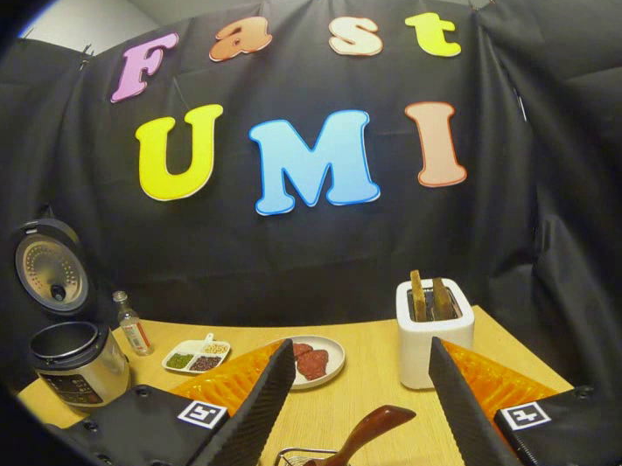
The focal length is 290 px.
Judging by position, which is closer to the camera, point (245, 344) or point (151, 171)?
point (245, 344)

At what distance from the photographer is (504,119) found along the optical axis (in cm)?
69.6

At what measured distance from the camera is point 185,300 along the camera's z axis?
89.6 centimetres

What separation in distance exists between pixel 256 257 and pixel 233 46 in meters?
0.849

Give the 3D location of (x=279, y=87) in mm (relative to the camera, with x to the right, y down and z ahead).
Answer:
(-125, -526, 793)

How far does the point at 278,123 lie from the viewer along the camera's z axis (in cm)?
79.5

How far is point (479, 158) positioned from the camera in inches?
29.14

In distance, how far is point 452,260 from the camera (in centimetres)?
79.3

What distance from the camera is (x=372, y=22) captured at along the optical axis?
73.7cm

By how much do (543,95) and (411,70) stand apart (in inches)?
18.17

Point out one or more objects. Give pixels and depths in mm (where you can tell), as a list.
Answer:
- small clear bottle (134, 325)
- open rice cooker (78, 362)
- dark brown wooden spoon (346, 448)
- white toaster (435, 336)
- table (372, 383): 444 mm

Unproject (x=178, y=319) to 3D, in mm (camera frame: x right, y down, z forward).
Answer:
(-505, 357, 911)

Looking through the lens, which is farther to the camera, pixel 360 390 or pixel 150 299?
pixel 150 299

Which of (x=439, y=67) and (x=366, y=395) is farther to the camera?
(x=439, y=67)

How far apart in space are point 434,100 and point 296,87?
0.452m

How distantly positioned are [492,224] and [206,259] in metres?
0.924

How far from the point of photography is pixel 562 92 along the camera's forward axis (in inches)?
18.36

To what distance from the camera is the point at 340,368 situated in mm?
485
